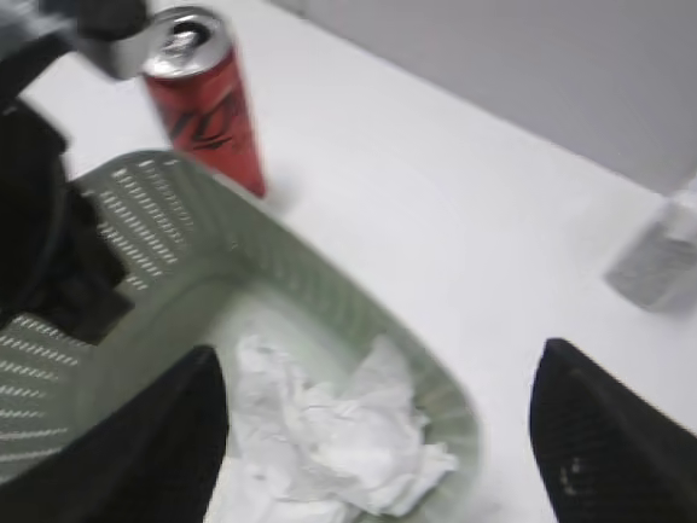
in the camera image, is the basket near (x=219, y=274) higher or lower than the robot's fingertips higher
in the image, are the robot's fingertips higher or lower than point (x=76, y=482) higher
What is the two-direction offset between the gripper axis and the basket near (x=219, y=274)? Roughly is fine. left 10 cm and down 9 cm
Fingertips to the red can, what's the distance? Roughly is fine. around 21 cm
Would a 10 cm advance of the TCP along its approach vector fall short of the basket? yep
